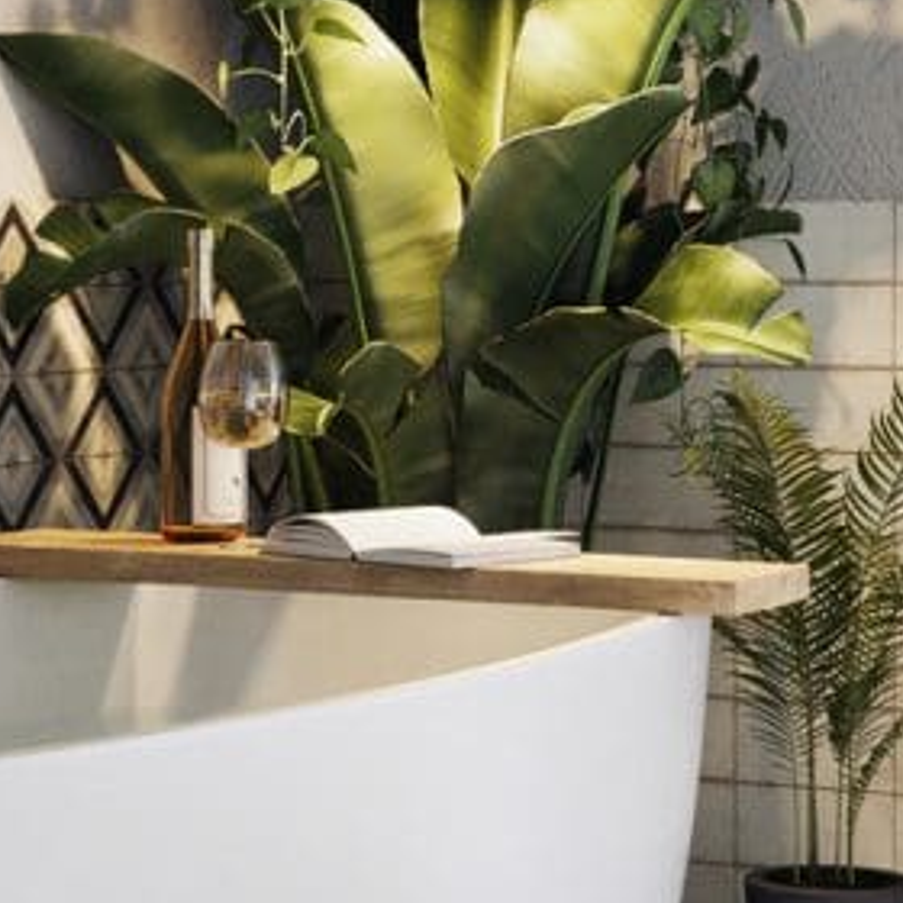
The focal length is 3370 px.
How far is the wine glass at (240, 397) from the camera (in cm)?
402.0
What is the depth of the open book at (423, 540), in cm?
371.3
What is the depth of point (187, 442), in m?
4.055
